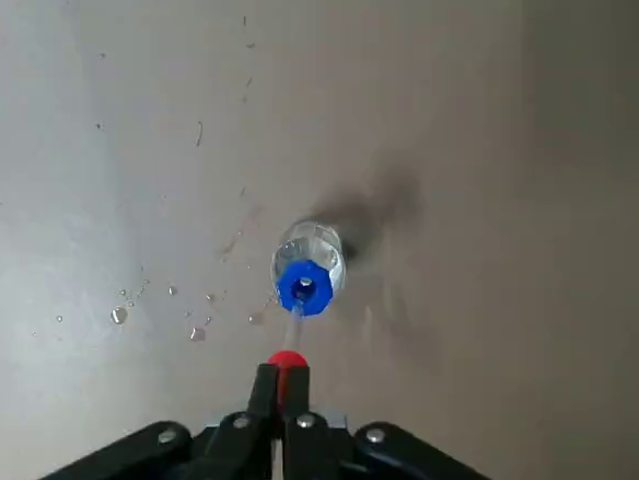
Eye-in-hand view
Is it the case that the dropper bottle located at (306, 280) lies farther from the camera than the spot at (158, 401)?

no

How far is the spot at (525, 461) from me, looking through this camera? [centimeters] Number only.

42.2

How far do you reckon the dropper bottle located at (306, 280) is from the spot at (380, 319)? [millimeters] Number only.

139

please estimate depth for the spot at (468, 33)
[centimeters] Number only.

33.5

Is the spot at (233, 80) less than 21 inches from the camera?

yes

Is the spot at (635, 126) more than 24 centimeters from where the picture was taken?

yes

